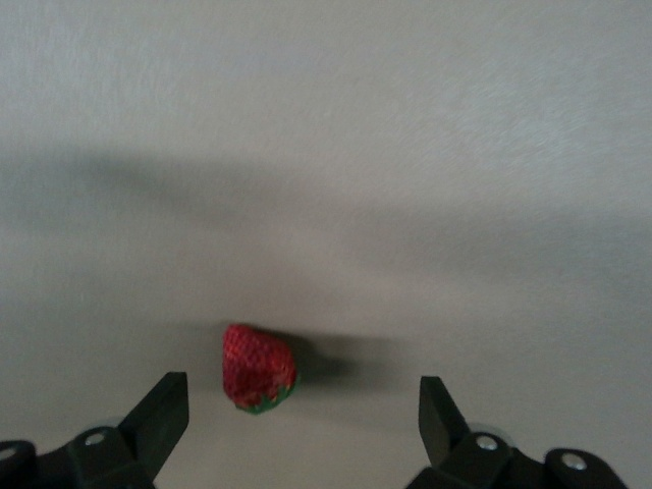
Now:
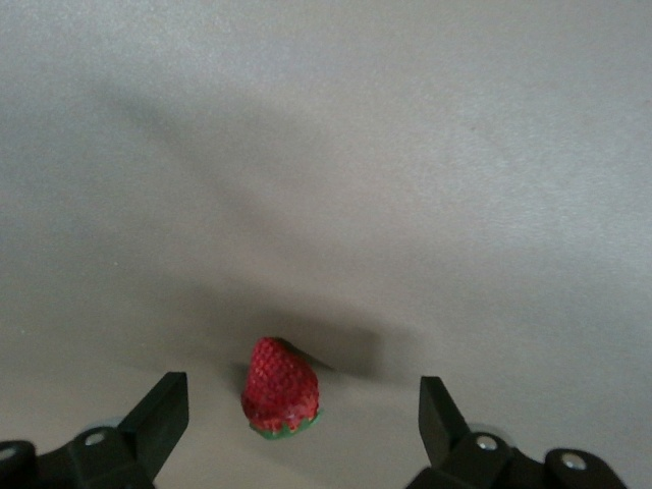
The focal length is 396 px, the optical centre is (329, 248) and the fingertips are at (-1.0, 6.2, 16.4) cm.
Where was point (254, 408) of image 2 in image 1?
[231, 388]
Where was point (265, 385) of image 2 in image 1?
[236, 365]
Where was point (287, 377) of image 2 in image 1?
[255, 353]
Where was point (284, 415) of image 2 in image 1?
[260, 387]
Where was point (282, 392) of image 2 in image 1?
[253, 367]
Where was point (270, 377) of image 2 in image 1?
[239, 357]
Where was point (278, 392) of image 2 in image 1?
[249, 368]
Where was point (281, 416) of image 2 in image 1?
[257, 388]
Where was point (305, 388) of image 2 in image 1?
[273, 358]
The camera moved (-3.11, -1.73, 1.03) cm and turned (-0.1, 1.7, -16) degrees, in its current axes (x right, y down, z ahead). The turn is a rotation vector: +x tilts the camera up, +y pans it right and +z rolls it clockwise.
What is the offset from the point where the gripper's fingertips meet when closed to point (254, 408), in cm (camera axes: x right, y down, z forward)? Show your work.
Same point in image 1: (231, 388)
Lens distortion: small
Corrected for the turn = (231, 388) rotated by (0.1, -1.7, 16) degrees = (184, 354)
Shift in x = 184 − 254 = -70 px
Pixels from centre = 184 − 329 = -145 px
Depth = (focal length × move right − pixels from centre × move ahead) / shift = (396 × (-3.11) − (-145) × 1.03) / (-70) = (-1231.56 − (-149.35)) / (-70) = -1082.21 / (-70) = 15.5 cm
Right of the camera = (x − centre x) × depth / focal length = (254 − 329) × 15.5 / 396 = -2.9 cm
Down from the camera = (y − centre y) × depth / focal length = (408 − 248) × 15.5 / 396 = 6.3 cm
From the fingertips = (right, down, depth) − fingertips = (-2.9, 6.3, 15.5) − (-1.0, 6.2, 16.4) = (-1.9, 0.1, -0.9) cm
Between the fingers? yes
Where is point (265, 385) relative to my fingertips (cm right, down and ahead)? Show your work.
Same point in image 1: (236, 365)
Lens distortion: small
Corrected for the turn = (236, 365) rotated by (0.1, -1.7, 16) degrees = (195, 333)
Shift in x = 195 − 265 = -70 px
Pixels from centre = 195 − 329 = -134 px
Depth = (focal length × move right − pixels from centre × move ahead) / shift = (396 × (-3.11) − (-134) × 1.03) / (-70) = (-1231.56 − (-138.02)) / (-70) = -1093.54 / (-70) = 15.6 cm
Right of the camera = (x − centre x) × depth / focal length = (265 − 329) × 15.6 / 396 = -2.5 cm
Down from the camera = (y − centre y) × depth / focal length = (385 − 248) × 15.6 / 396 = 5.4 cm
From the fingertips = (right, down, depth) − fingertips = (-2.5, 5.4, 15.6) − (-1.0, 6.2, 16.4) = (-1.5, -0.8, -0.8) cm
Between the fingers? yes
